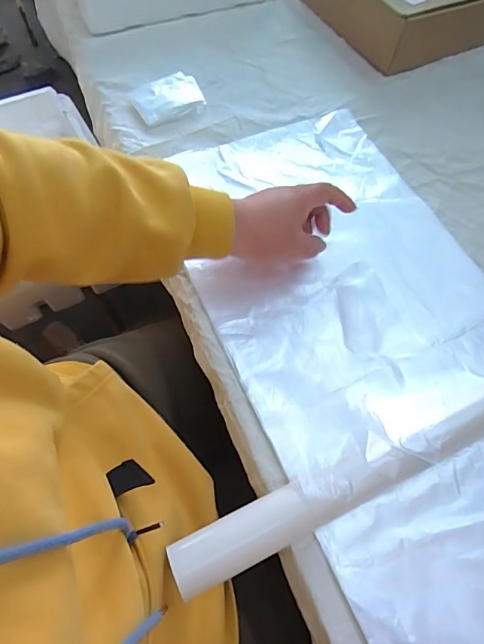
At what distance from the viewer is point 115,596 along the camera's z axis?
0.242 m

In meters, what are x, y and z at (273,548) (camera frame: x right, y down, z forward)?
(0.024, 0.170, 0.314)

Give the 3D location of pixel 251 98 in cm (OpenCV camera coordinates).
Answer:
(1.3, -31.4, 58.5)

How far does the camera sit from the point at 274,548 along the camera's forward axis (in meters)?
0.314

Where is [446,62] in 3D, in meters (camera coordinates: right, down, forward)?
(0.312, -0.395, 0.632)

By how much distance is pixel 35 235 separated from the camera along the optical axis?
0.299 metres

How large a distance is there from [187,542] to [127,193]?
0.266 m

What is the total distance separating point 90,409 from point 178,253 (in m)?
0.160

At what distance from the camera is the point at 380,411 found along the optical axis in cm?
37.5

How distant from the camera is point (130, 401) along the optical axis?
1.328ft

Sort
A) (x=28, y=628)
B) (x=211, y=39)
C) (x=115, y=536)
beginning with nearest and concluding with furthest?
(x=28, y=628)
(x=115, y=536)
(x=211, y=39)

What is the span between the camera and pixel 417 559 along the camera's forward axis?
13.25 inches

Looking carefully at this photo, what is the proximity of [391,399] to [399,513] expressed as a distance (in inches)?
3.79

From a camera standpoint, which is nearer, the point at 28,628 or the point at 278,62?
the point at 28,628

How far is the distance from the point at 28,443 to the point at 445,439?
0.310m

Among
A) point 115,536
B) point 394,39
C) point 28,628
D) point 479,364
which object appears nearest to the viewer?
point 28,628

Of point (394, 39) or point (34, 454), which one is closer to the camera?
point (34, 454)

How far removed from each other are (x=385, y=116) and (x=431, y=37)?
0.457ft

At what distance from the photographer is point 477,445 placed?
376mm

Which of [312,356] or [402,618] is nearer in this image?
[402,618]

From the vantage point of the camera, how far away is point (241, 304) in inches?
17.08

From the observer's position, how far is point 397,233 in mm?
481

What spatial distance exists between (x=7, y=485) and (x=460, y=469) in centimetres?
35.2
